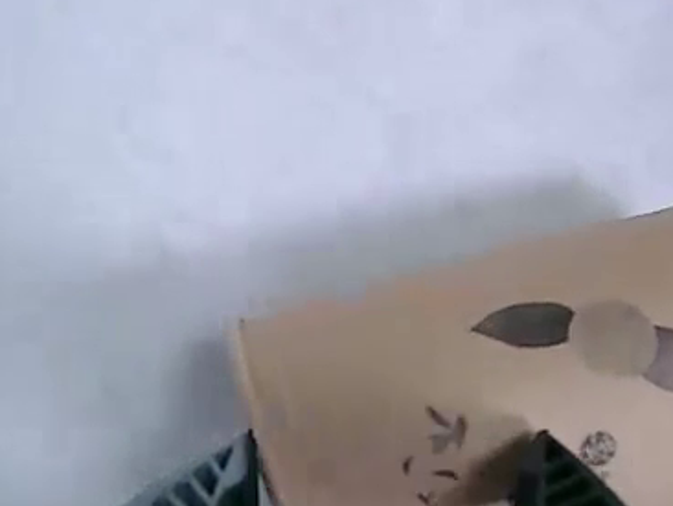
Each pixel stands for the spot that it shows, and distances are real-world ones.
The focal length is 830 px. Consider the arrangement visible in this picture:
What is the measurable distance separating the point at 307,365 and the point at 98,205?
0.203 feet

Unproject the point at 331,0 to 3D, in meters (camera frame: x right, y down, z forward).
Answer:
(-0.001, -0.046, 0.156)

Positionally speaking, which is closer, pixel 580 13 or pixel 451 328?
pixel 451 328

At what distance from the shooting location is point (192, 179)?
0.544 feet

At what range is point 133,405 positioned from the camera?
0.18 m

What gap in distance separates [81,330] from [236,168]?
0.161 feet

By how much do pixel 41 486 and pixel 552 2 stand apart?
15.1 centimetres

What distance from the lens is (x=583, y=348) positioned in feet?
0.45

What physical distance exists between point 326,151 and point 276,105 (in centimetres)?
1.3

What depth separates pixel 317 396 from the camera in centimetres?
12.8

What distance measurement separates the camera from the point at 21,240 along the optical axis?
0.17 meters

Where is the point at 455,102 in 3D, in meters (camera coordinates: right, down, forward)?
(0.023, -0.029, 0.166)

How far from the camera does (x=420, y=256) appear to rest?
0.18 meters

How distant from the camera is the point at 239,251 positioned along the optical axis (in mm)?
172

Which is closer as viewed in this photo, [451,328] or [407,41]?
[451,328]

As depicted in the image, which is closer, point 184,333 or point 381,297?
point 381,297

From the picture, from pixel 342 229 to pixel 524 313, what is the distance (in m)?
0.05

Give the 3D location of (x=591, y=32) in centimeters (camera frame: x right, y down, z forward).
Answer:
(4.8, -4.2, 16.4)

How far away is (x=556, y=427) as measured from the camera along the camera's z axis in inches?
5.29

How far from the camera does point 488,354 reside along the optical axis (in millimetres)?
135
